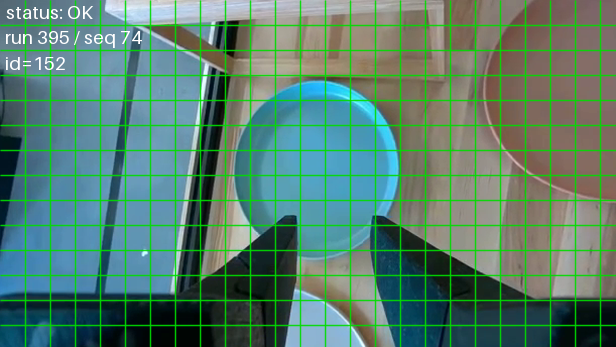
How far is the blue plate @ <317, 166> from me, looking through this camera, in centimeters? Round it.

That's 36 centimetres.

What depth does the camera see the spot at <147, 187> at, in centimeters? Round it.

It's roughly 165 centimetres from the lens.

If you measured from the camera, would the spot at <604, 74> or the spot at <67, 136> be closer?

Closer: the spot at <604, 74>

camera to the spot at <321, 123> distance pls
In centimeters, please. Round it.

It's roughly 36 centimetres from the lens.

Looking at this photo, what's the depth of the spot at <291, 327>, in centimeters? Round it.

Maybe 36 centimetres.

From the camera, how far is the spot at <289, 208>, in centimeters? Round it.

Roughly 37 centimetres.

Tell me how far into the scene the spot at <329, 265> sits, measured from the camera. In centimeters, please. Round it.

About 35 centimetres from the camera.

